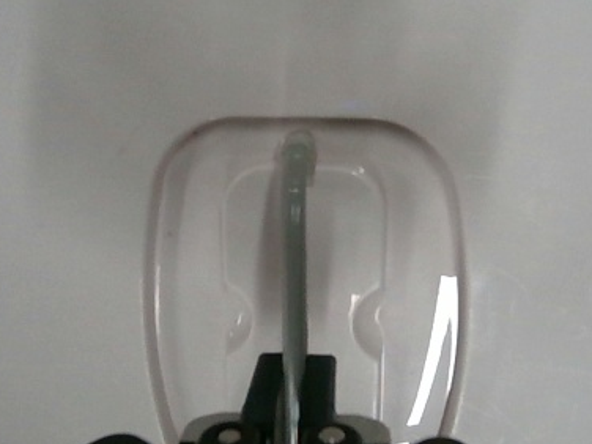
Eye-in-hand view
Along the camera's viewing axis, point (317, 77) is 167 mm out.
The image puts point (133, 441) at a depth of 120 mm.
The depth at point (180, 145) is 179 mm.
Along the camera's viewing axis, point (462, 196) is 171 mm out.
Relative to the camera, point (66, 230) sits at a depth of 189 mm.
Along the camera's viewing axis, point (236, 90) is 171 mm out.
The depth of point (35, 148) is 183 mm.
